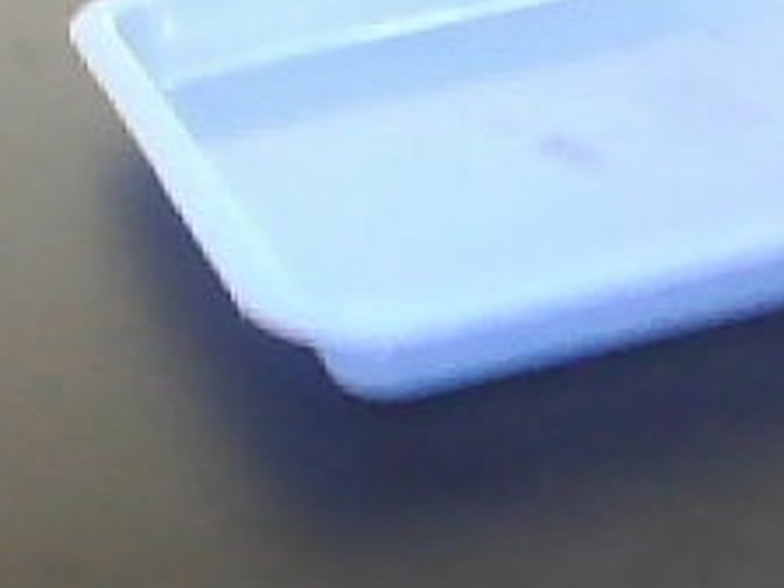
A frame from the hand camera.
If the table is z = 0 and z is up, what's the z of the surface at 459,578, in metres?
0.000 meters.
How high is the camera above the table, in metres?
0.220 meters.
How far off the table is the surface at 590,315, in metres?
0.020 meters.
